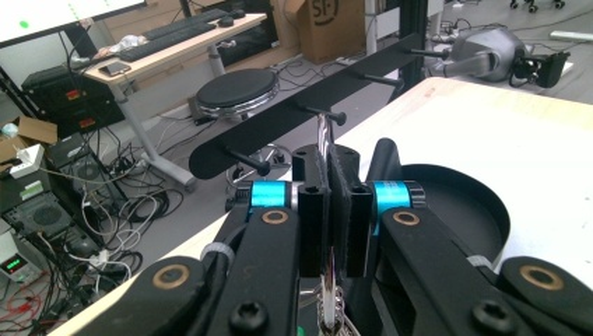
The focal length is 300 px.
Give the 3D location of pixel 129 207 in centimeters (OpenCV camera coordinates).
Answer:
(-82.6, 19.6, 149.0)

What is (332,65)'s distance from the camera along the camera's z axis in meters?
2.42

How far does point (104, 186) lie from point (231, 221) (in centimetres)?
158.3

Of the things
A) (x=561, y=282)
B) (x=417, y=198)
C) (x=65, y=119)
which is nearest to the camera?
(x=561, y=282)

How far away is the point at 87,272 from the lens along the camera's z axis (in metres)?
1.23

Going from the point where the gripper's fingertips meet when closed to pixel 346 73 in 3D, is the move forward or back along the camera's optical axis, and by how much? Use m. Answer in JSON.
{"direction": "forward", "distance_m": 0.130}

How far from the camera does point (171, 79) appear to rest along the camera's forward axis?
5.337 ft

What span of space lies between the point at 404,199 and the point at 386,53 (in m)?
0.22

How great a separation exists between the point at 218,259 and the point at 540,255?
13.69 inches

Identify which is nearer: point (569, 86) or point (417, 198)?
point (417, 198)

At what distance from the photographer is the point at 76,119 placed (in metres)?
2.22

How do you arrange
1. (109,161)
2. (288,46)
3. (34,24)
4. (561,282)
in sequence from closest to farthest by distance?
(561,282) < (34,24) < (109,161) < (288,46)

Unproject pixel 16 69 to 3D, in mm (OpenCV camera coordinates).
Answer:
(-2010, -706, 2161)

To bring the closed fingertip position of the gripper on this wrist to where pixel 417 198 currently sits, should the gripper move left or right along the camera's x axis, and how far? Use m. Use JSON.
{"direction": "right", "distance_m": 0.025}

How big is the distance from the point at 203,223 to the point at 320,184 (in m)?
1.36

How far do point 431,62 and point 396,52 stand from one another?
1.80 meters

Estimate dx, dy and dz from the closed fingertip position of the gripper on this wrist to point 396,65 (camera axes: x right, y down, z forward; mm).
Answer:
(82, -102, 164)

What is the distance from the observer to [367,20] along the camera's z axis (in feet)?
6.61

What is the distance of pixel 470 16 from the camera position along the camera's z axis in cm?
268.6

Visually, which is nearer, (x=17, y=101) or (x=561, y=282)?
(x=561, y=282)

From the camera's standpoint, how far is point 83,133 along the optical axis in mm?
2294

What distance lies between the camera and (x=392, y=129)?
510 millimetres

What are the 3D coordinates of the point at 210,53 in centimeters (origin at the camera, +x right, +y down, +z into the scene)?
(-49.0, -64.7, 171.7)

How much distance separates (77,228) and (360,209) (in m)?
1.48

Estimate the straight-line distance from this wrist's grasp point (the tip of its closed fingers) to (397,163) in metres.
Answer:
0.23

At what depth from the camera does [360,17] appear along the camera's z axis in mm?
2358
